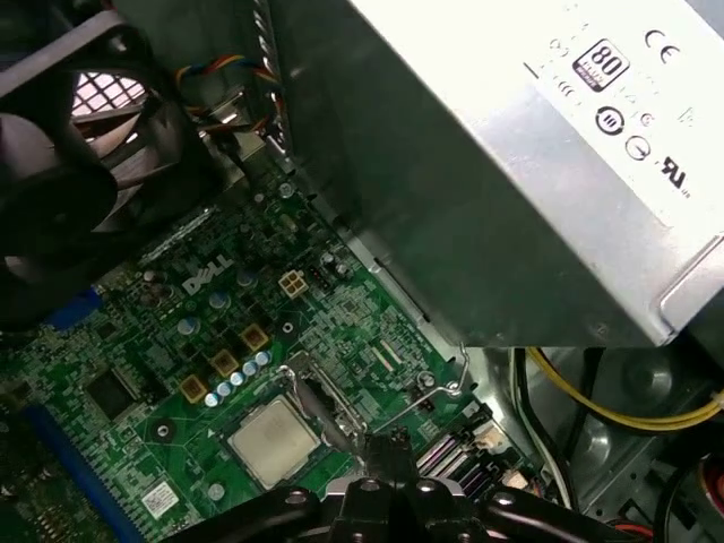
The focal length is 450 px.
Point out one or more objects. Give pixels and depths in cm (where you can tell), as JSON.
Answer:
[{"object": "square plate", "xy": [274, 439], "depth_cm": 20.7}, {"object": "thin wire retention lever", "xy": [406, 411]}, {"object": "large grey power supply", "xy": [509, 170], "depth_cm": 9.2}]

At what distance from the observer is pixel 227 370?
0.689 feet

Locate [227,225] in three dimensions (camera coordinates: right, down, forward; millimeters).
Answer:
(-69, -26, 228)

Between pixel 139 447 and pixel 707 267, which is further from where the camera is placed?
pixel 139 447

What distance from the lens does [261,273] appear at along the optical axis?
0.224 meters

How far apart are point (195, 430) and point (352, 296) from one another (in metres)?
0.098

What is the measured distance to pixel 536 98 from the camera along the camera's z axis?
0.094 m

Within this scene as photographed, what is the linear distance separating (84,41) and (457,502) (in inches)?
4.97

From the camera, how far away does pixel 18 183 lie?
0.361 ft

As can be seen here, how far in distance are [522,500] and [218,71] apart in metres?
0.178

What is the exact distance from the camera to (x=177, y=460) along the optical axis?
208 millimetres

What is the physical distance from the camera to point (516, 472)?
0.202 m

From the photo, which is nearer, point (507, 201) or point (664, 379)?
point (507, 201)

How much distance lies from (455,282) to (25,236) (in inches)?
5.31

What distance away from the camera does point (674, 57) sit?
0.099 m

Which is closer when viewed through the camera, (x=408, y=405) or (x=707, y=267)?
(x=707, y=267)

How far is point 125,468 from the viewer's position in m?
0.205

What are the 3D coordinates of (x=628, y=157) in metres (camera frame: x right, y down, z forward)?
(0.056, -0.025, 0.094)
